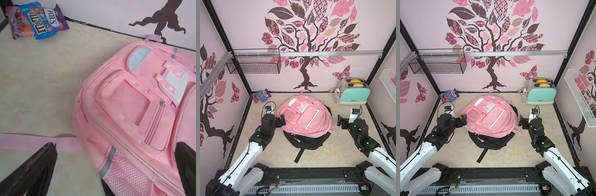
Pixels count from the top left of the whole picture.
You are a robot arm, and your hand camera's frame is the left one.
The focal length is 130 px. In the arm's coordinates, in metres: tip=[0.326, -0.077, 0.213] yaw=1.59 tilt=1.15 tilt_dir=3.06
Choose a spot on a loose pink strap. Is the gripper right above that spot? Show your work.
Loose pink strap: pixel (10, 140)
Where the gripper would land: (94, 168)
Gap right in the image ≈ -0.161 m
Gap up in the image ≈ 0.045 m
Image right, in the arm's axes = (cos(yaw), sin(yaw)) = (cos(1.59), sin(1.59)) = (-0.019, 1.000)
Image up, in the arm's axes = (-sin(yaw), cos(yaw)) = (-1.000, -0.019)
Move = gap right · image right + gap up · image up = -0.161 · (-0.019, 1.000) + 0.045 · (-1.000, -0.019) = (-0.042, -0.162) m
New position = tip + move = (0.326, -0.077) + (-0.042, -0.162) = (0.284, -0.239) m
Length of the move = √((-0.042)² + (-0.162)²) = 0.167 m
Lined up (within 0.02 m)? 0.167 ≥ 0.02, so no
